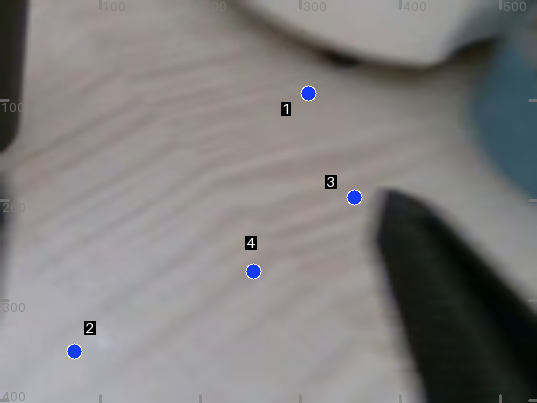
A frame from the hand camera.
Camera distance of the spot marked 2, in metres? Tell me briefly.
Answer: 0.262 meters from the camera.
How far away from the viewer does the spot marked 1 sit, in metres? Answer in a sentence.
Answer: The depth is 0.393 meters.
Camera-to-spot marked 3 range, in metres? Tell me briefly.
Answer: Approximately 0.350 meters.
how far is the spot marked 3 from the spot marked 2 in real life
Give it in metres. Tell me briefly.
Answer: Straight line: 0.152 meters.
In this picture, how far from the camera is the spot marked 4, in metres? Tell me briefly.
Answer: Approximately 0.307 meters.
